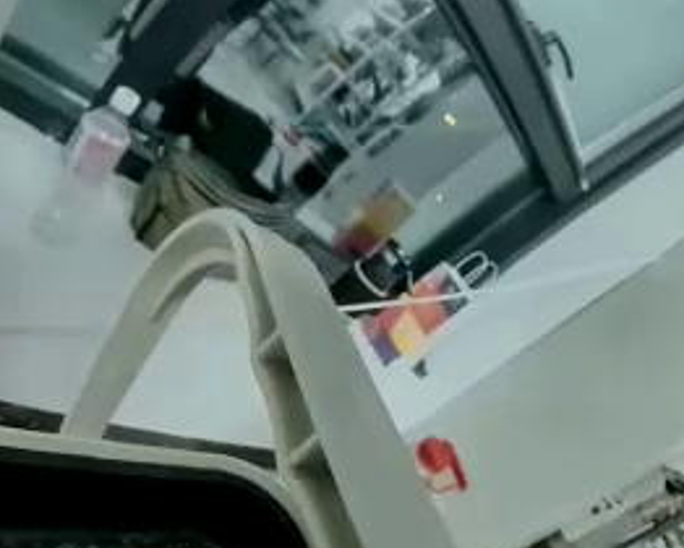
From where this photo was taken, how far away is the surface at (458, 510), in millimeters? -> 868
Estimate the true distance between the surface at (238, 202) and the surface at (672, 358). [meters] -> 0.930
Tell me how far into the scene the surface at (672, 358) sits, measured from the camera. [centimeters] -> 67.0
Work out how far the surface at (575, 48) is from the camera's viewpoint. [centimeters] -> 80.2
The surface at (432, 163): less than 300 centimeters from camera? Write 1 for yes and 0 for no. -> 1
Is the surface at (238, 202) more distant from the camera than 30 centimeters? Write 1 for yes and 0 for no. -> 1
